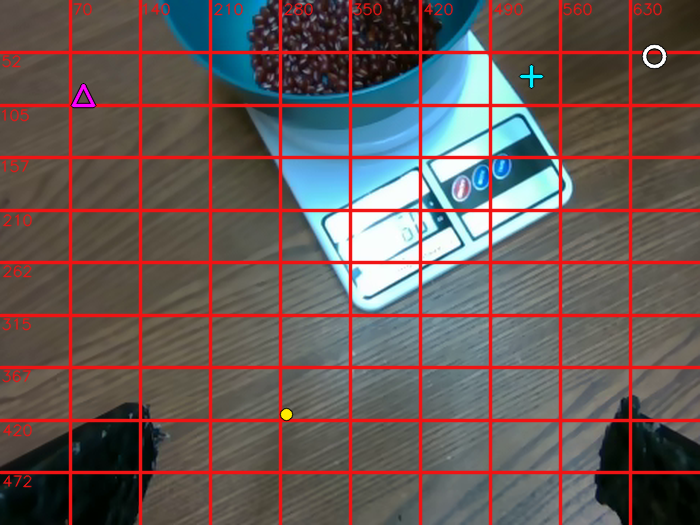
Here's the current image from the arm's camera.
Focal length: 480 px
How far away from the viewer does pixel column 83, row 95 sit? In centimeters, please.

Close to 35.0 cm.

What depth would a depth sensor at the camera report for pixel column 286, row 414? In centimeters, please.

About 28.0 cm from the camera.

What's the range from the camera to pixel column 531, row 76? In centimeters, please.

31.4 cm.

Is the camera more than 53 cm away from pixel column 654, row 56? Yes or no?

no

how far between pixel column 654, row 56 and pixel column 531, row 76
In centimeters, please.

Best guess: 8.6 cm.

